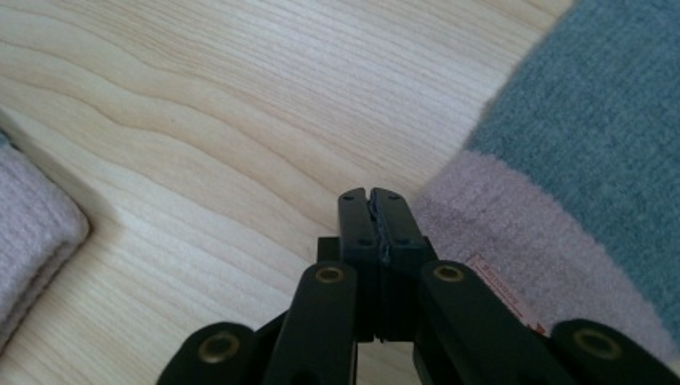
How far is it from point [605, 66] over to the desk at [199, 121]? [metres]
=> 0.15
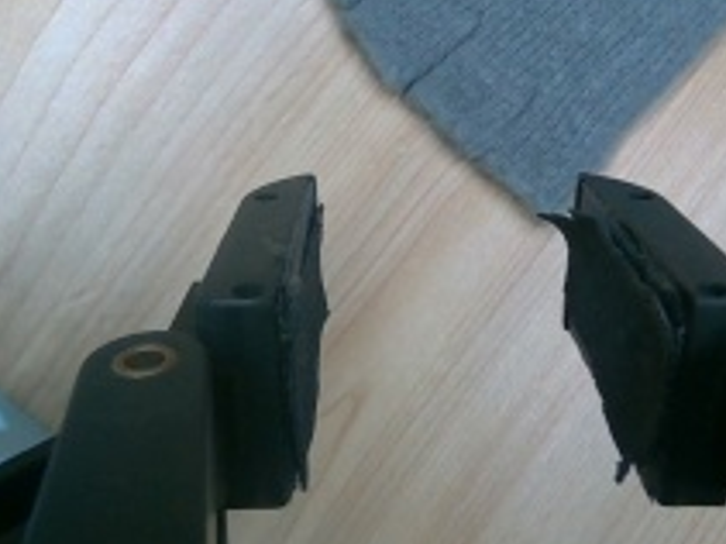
How far is it from point [700, 514] over to point [397, 146]? [metres]
=> 0.11
